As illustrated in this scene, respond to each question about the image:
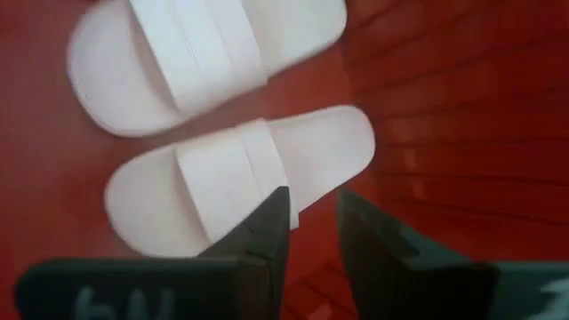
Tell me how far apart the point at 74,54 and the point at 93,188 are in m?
0.096

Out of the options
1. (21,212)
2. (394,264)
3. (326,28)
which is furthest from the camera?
(326,28)

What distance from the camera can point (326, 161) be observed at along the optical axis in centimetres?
26.5

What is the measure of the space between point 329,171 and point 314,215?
0.058 m

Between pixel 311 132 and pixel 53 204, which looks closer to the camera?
pixel 53 204

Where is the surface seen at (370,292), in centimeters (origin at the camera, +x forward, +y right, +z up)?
(8.0, 2.4, -3.7)

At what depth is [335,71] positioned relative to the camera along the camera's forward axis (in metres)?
0.305

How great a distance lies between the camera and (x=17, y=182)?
193 mm

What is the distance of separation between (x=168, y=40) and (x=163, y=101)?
0.043m

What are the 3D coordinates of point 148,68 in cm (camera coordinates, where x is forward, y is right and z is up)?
(20.4, -9.7, 6.4)

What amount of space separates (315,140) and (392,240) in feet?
0.639

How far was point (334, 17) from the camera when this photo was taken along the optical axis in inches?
10.80

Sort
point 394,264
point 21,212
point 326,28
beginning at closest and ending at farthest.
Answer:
point 394,264 → point 21,212 → point 326,28

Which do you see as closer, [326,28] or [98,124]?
[98,124]

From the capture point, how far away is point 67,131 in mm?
206

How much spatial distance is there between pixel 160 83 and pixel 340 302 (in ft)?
0.732

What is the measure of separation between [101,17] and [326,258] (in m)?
0.288

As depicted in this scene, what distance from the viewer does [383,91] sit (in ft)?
0.899

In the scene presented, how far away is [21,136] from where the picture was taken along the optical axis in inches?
7.66

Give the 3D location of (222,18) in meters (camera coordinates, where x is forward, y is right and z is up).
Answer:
(0.203, -0.043, 0.099)

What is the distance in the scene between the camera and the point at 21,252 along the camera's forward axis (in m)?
0.192

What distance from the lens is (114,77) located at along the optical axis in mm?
200
